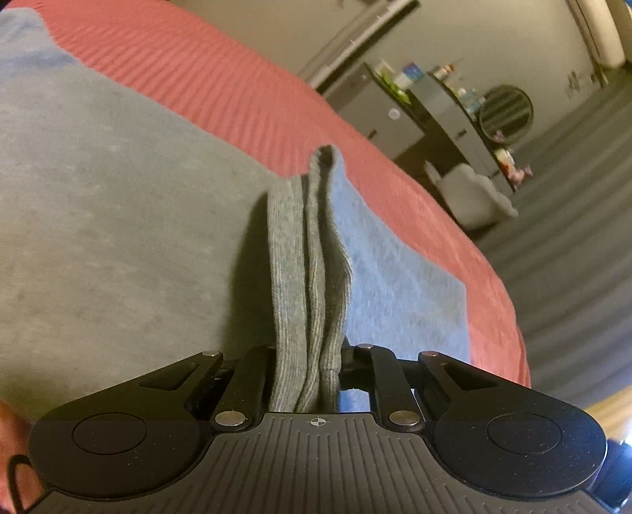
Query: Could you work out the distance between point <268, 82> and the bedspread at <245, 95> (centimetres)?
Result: Straight line: 8.7 cm.
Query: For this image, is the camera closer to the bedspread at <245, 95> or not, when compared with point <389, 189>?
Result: yes
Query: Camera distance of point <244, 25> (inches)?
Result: About 48.4 in from the camera.
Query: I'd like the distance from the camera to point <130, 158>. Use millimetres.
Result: Roughly 146 mm.
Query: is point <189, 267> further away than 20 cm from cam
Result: no
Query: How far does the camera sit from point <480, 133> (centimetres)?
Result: Estimated at 130.6 cm.
